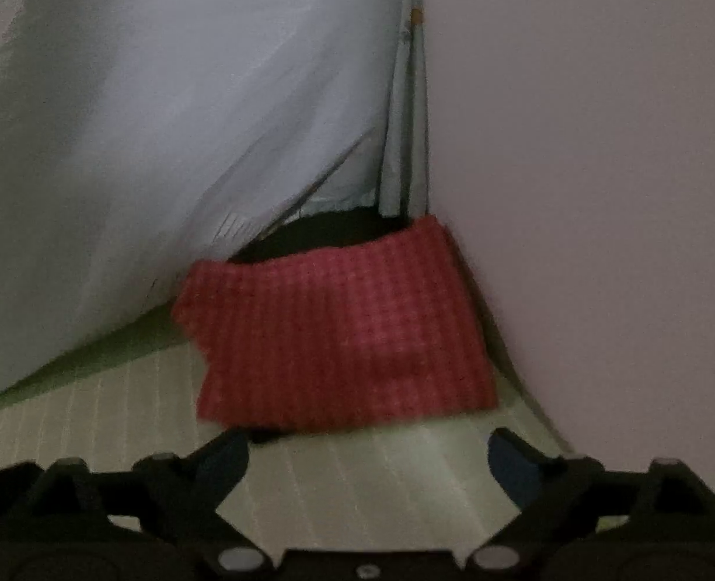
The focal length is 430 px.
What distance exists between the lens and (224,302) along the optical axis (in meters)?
0.401

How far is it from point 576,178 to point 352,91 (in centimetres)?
22.2

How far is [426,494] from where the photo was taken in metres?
0.289

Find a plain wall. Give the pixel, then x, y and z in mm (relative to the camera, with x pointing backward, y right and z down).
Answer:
(627,184), at (-195, 141, -59)

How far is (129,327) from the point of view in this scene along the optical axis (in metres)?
0.479

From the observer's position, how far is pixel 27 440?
345 millimetres

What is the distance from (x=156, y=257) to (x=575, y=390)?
384mm

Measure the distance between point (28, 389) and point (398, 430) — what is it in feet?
1.434

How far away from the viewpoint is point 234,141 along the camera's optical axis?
1.171 feet

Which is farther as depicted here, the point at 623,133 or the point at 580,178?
the point at 580,178

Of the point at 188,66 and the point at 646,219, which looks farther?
the point at 188,66

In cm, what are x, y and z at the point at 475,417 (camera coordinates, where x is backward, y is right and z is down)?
(-34.0, 9.7, 10.3)

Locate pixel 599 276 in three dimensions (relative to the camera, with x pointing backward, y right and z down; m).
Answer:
(-0.237, 0.146, -0.011)

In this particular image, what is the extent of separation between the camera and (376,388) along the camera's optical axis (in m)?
0.338

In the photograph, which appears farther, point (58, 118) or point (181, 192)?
point (181, 192)

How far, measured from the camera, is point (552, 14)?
0.647ft

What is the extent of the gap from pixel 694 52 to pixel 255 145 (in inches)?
13.30

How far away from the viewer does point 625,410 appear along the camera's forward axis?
0.235 metres
